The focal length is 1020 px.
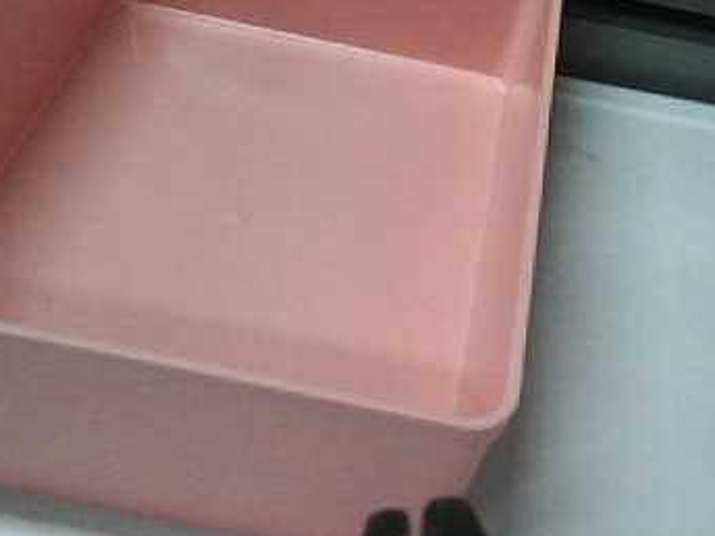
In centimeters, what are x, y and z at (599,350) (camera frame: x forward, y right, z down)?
(43.7, 10.5, 3.6)

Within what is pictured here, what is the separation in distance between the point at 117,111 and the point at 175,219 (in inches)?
3.17

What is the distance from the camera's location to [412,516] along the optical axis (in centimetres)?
31.9

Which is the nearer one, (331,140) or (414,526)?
(414,526)

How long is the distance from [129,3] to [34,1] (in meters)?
0.100

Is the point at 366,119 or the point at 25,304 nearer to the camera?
the point at 25,304

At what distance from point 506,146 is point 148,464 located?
0.242 meters

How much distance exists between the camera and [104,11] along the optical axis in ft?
1.819

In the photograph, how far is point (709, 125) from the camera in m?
0.560

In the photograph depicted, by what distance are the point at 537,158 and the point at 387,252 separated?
0.118 m

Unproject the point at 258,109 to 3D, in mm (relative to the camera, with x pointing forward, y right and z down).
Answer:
(523, -49, -80)

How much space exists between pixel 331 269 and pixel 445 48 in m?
0.171

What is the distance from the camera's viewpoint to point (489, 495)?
38.1cm

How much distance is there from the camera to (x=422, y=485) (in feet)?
1.007

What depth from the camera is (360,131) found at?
0.518 m

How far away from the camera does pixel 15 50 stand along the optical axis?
0.466 m

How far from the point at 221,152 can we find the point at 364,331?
12.6cm

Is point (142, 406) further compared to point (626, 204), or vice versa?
point (626, 204)

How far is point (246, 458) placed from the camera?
1.027ft

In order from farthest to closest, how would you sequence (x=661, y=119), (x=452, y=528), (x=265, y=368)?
(x=661, y=119) → (x=265, y=368) → (x=452, y=528)

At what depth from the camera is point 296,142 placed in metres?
0.508

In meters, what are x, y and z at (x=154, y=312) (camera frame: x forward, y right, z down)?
(0.423, -0.082, 0.018)

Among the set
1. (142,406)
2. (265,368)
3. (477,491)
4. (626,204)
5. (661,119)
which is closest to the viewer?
(142,406)
